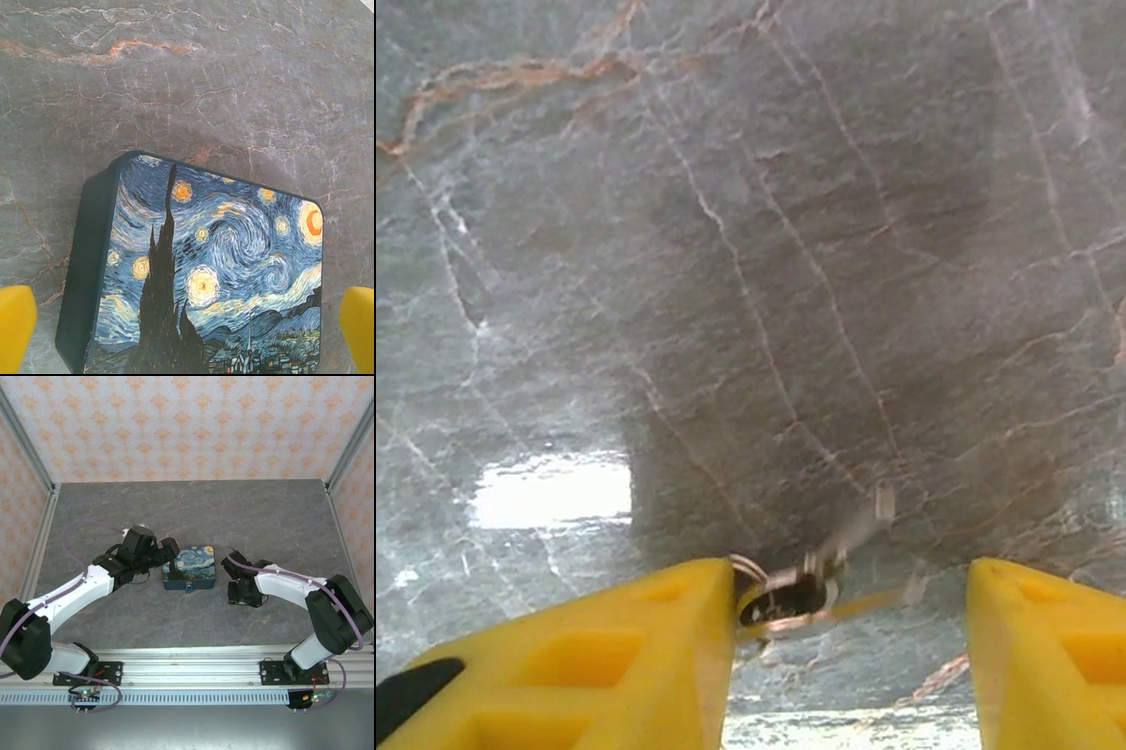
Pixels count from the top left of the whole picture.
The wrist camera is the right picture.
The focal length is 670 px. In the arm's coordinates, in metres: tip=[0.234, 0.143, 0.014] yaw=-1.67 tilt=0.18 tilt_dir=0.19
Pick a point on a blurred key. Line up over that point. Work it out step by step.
Blurred key: pixel (789, 597)
Where the gripper would land: (853, 581)
Error right in the picture ≈ -0.009 m
Error up in the picture ≈ -0.003 m
Picture right, in the arm's axes = (cos(yaw), sin(yaw)) = (cos(-1.67), sin(-1.67)) = (-0.099, -0.995)
Picture up, in the arm's axes = (-sin(yaw), cos(yaw)) = (0.995, -0.099)
Move = error right × picture right + error up × picture up = -0.009 × (-0.099, -0.995) + (-0.003) × (0.995, -0.099) = (-0.002, 0.009) m
New position = tip + move = (0.234, 0.143) + (-0.002, 0.009) = (0.232, 0.152) m
Length of the move = √((-0.002)² + 0.009²) = 0.009 m
Lined up before moving (within 0.02 m)? 0.009 < 0.02, so yes
